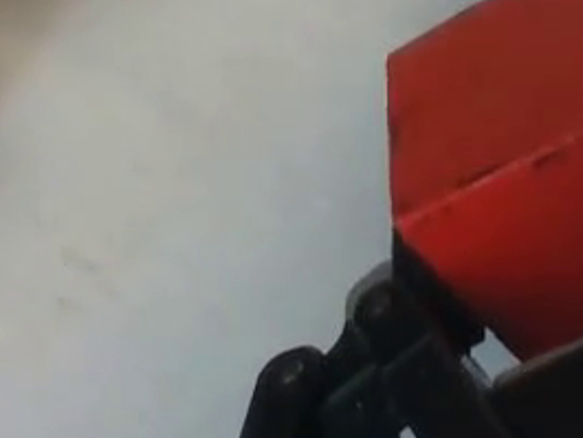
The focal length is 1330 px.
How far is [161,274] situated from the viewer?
38.3 cm

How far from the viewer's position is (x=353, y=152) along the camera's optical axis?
34.9cm

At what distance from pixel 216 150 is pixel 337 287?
0.181 ft

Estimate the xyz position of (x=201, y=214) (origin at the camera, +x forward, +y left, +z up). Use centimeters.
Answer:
(36.7, 2.4, 0.1)

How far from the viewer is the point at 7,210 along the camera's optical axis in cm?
37.4

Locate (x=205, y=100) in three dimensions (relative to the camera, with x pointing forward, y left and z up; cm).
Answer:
(34.4, 2.1, 3.0)

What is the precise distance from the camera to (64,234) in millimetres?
377

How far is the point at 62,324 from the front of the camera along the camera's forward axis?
399mm

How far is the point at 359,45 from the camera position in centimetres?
32.9

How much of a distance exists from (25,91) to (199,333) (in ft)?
0.297

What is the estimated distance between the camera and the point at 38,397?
16.57 inches

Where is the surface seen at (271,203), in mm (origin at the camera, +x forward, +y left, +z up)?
(363, 5, 4)

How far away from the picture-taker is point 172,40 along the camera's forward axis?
33.4 centimetres

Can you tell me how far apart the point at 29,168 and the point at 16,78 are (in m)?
0.028

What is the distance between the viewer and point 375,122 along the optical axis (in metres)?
0.342
